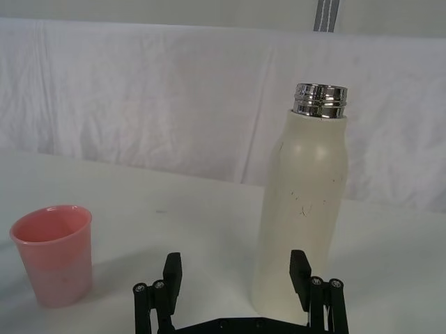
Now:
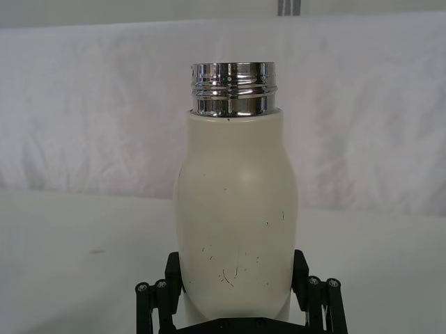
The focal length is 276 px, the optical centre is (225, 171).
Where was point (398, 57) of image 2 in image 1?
[420, 75]
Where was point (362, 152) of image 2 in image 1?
[380, 153]
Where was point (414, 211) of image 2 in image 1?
[420, 208]
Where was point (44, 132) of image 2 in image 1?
[104, 112]
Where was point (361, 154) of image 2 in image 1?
[379, 154]
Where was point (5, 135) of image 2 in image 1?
[69, 112]
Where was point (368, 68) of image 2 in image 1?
[393, 82]
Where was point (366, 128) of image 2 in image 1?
[386, 133]
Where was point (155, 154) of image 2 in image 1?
[199, 140]
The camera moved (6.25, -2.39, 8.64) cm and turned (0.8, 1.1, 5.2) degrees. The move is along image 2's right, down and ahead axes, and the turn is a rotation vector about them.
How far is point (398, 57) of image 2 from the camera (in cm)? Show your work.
Match in image 1: (420, 75)
Lens distortion: small
With the camera's turn undone = (420, 75) rotated by (-0.8, -1.1, -5.2) degrees = (402, 64)
Disparity in y = 64 - 57 = 7 px, too small to triangulate
Estimated depth ≈ 42.6 cm
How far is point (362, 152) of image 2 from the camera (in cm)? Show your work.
Match in image 1: (380, 153)
Lens distortion: small
With the camera's turn undone = (380, 153) rotated by (-0.8, -1.1, -5.2) degrees = (371, 143)
Disparity in x = 371 - 362 = 9 px, too small to triangulate
Estimated depth ≈ 48.2 cm
